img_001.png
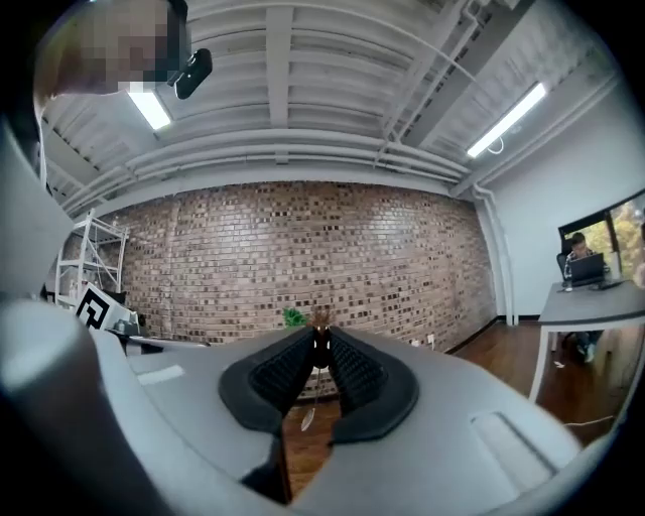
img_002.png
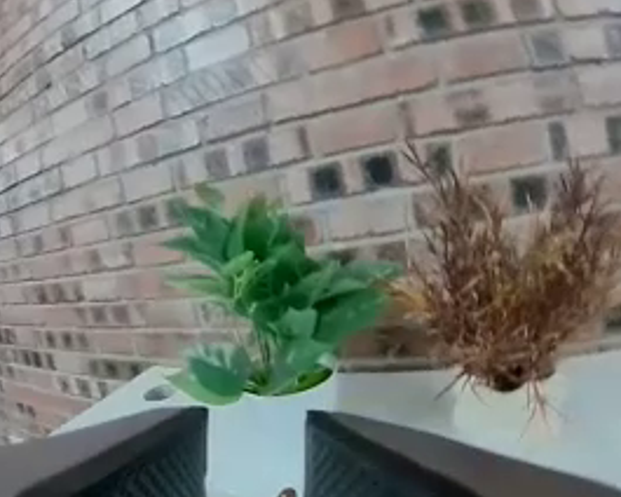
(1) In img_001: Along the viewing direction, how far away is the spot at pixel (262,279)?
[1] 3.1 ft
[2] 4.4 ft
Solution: [2] 4.4 ft
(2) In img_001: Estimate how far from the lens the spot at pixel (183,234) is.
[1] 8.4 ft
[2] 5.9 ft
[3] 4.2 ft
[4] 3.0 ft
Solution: [3] 4.2 ft
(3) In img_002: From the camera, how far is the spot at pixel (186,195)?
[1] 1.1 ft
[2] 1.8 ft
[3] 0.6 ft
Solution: [2] 1.8 ft
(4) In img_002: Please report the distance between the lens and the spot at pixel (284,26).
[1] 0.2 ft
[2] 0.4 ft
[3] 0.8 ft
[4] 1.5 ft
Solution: [4] 1.5 ft
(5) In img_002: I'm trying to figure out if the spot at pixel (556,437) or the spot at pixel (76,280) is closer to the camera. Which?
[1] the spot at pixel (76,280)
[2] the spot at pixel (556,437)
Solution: [2] the spot at pixel (556,437)
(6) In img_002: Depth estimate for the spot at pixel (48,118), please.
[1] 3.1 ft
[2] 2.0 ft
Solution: [2] 2.0 ft
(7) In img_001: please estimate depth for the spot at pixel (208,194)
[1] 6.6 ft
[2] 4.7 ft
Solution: [2] 4.7 ft
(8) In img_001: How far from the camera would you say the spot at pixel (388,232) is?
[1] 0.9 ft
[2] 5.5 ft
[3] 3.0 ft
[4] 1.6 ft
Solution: [2] 5.5 ft
